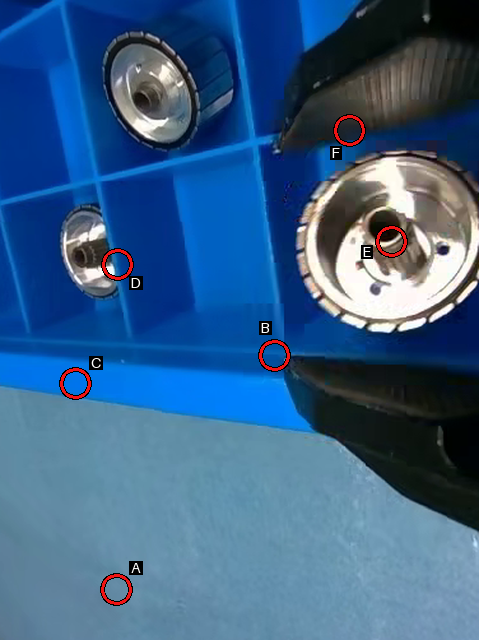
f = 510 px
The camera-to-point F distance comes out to 9.7 centimeters.
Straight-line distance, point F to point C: 11.4 centimeters.
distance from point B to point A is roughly 20.6 centimeters
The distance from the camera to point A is 26.7 centimeters.
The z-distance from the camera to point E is 10.6 centimeters.
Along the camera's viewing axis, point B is 12.8 centimeters out.
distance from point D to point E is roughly 8.8 centimeters
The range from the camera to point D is 15.8 centimeters.
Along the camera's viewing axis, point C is 16.2 centimeters out.
